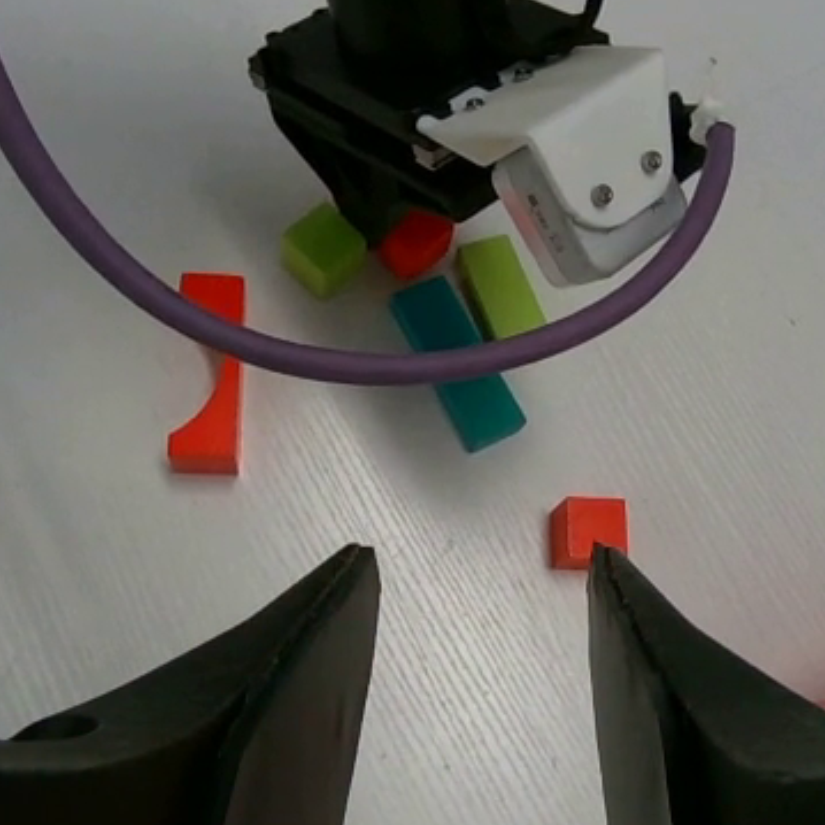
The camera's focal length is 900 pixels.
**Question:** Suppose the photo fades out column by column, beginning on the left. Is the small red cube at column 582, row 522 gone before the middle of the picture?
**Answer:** no

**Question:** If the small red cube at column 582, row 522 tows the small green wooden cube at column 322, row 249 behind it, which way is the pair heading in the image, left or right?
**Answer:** right

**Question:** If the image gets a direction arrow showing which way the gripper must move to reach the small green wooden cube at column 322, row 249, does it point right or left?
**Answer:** left

